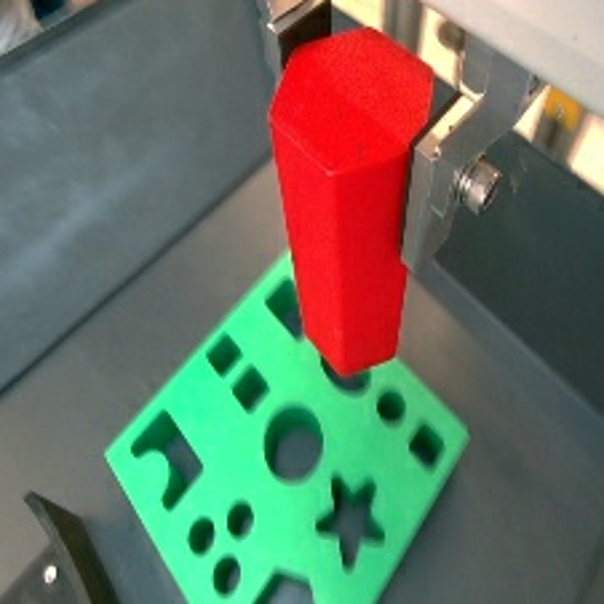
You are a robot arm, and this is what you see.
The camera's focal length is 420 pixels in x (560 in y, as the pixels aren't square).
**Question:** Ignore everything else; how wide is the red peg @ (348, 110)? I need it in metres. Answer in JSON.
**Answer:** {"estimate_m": 0.041}

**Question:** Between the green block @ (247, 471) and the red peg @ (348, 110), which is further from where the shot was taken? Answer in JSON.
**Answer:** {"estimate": "green block"}

